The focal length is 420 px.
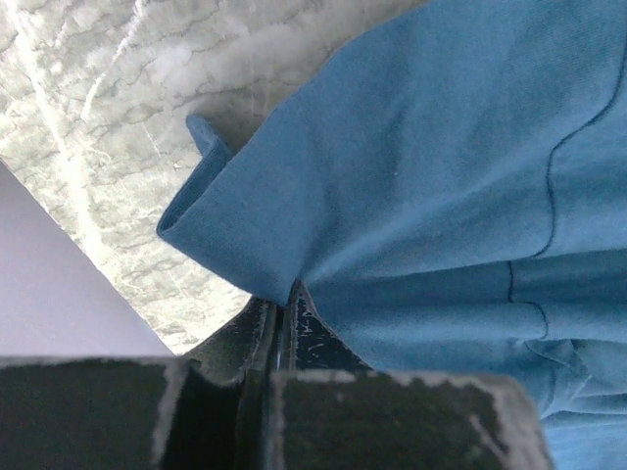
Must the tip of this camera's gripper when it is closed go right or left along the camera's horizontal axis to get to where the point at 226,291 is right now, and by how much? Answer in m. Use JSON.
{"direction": "left", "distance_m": 0.032}

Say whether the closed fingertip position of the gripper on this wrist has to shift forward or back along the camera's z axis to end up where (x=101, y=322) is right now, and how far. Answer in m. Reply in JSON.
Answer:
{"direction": "forward", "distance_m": 0.060}

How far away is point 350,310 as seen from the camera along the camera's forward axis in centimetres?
16.2

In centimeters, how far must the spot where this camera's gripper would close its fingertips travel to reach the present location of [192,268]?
6.1

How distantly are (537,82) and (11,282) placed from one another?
8.35 inches

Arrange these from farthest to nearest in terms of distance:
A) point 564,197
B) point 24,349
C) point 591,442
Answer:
point 591,442
point 24,349
point 564,197

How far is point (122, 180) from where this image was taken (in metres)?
0.158

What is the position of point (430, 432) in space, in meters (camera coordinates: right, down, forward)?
(0.009, 0.014, 0.031)

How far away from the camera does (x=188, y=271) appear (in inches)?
7.50

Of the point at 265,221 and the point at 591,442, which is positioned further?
the point at 591,442

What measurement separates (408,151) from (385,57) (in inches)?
1.12

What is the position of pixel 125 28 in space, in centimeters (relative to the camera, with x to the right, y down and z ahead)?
(-5.6, -6.1, 12.3)

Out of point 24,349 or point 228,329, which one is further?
point 24,349

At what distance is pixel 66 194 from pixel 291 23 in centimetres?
10.9

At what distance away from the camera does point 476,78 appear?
4.87 inches

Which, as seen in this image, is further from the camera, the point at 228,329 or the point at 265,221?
the point at 265,221

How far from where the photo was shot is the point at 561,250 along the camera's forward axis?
0.513 feet

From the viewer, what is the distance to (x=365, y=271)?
6.08 inches

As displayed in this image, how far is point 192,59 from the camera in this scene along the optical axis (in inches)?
5.08

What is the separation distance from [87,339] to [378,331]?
0.144m

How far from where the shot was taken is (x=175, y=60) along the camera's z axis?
129mm

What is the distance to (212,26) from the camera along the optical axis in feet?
0.403

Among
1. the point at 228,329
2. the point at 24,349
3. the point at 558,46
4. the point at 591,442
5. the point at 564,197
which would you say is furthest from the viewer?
the point at 591,442

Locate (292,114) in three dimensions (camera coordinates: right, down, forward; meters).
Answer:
(-0.006, -0.034, 0.117)

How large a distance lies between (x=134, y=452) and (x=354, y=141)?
0.111 m

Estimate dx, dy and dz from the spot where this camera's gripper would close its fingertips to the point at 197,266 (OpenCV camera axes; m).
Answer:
(-0.043, -0.004, 0.040)

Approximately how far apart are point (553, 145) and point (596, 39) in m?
0.031
